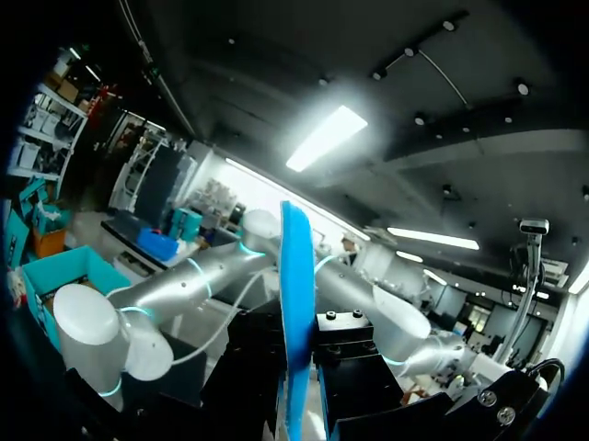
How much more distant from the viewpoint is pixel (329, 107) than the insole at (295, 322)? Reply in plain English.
I'd say 7.8 feet.
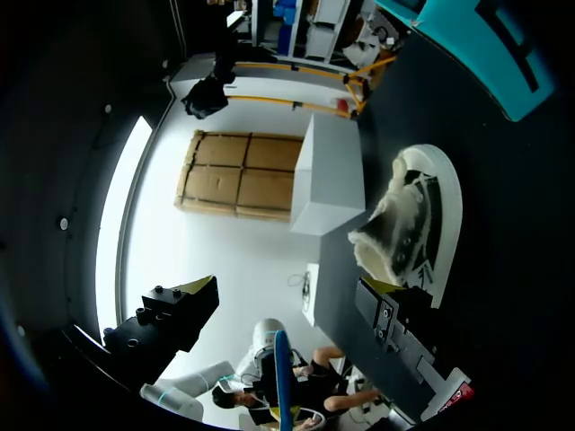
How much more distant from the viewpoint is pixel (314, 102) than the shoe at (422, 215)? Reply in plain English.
I'd say 6.1 feet.
